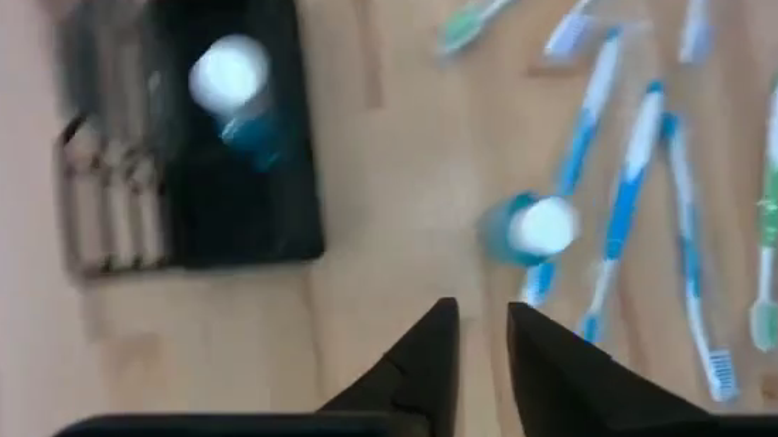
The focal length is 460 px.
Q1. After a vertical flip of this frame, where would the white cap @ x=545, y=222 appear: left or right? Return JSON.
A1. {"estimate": "right"}

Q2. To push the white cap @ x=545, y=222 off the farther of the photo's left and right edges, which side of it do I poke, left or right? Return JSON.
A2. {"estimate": "right"}

